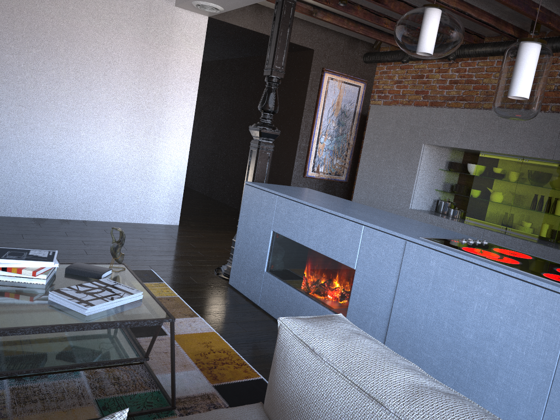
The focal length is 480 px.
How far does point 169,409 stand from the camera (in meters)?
2.00

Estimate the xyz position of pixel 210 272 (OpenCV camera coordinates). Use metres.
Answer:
(-0.59, 0.50, 4.11)

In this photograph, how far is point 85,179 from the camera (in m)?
5.13

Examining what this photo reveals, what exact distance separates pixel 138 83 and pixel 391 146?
290cm

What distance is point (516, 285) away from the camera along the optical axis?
1.88 meters

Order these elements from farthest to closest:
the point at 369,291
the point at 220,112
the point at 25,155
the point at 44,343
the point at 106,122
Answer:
1. the point at 220,112
2. the point at 106,122
3. the point at 25,155
4. the point at 369,291
5. the point at 44,343

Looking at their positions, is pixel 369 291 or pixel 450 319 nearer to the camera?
pixel 450 319

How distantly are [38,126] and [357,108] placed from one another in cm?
407

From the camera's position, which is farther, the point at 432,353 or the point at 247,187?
the point at 247,187

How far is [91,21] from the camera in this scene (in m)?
4.84

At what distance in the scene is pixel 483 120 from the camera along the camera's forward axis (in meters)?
4.63

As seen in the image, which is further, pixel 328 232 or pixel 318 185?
pixel 318 185

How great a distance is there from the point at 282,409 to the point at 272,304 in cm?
196

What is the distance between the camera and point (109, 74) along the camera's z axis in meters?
5.04

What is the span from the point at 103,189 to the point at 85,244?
3.58 ft

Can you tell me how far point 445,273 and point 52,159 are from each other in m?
4.19

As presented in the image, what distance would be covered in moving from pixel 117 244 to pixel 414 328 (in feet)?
4.93

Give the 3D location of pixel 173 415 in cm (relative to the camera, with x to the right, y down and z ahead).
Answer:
(-44, 84, 200)

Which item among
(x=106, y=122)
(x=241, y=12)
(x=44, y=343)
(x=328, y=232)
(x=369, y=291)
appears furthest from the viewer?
(x=241, y=12)

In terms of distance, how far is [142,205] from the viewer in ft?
18.1

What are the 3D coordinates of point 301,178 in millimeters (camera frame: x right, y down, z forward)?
(287, -479, 6613)

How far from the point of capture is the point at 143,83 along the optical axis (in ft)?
17.2

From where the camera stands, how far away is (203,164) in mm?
8940
